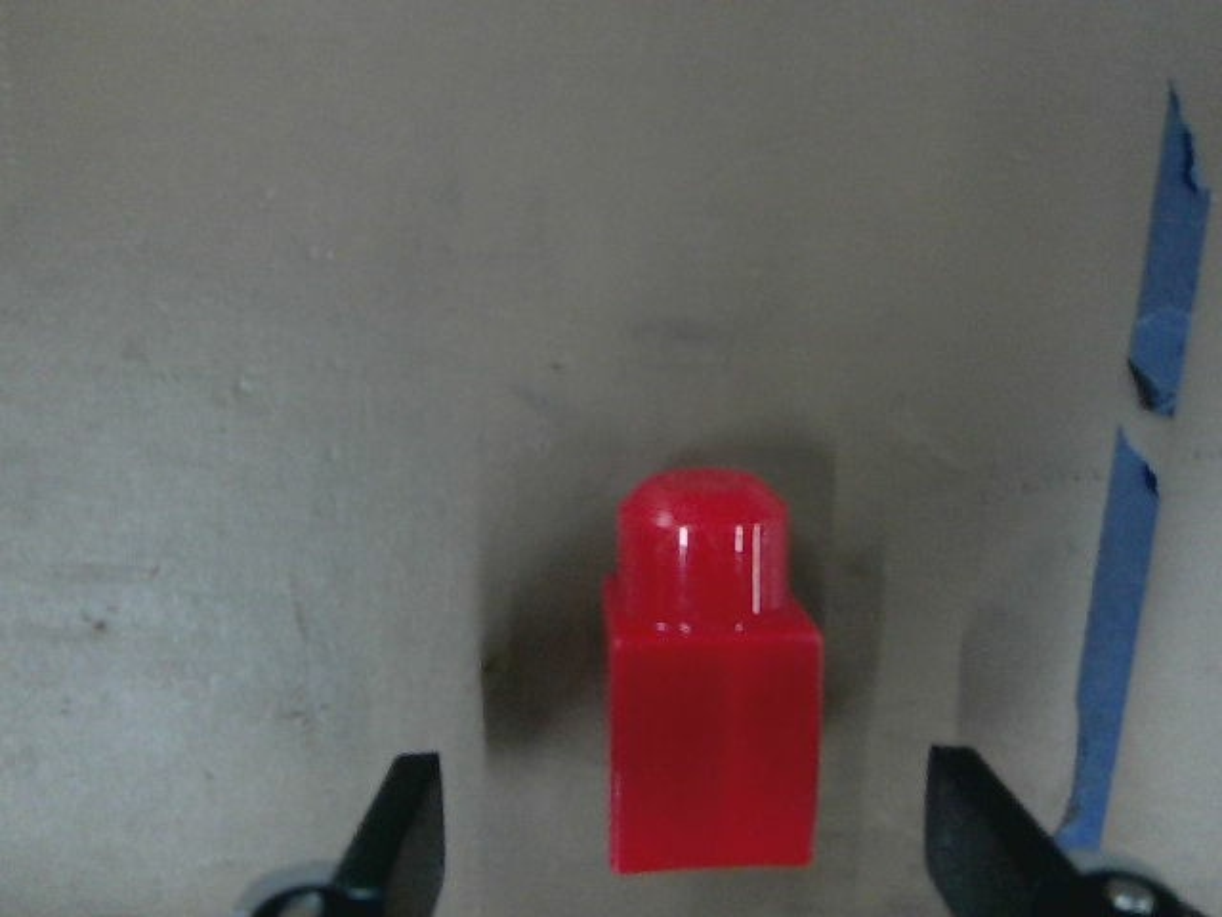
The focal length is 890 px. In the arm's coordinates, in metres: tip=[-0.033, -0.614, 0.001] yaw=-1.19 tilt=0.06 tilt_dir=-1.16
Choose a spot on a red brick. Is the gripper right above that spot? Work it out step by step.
Red brick: pixel (715, 700)
Spot straight below the gripper: (680, 778)
Error right in the image ~ 0.001 m
Error up in the image ~ 0.025 m
Image right, in the arm's axes = (cos(yaw), sin(yaw)) = (cos(-1.19), sin(-1.19)) = (0.372, -0.928)
Image up, in the arm's axes = (-sin(yaw), cos(yaw)) = (0.928, 0.372)
Move = error right * image right + error up * image up = 0.001 * (0.372, -0.928) + 0.025 * (0.928, 0.372) = (0.024, 0.008) m
Target = tip + move = (-0.033, -0.614) + (0.024, 0.008) = (-0.009, -0.606) m
Length of the move = sqrt(0.024**2 + 0.008**2) = 0.025 m
Lined up (within 0.02 m)? 0.025 >= 0.02, so no
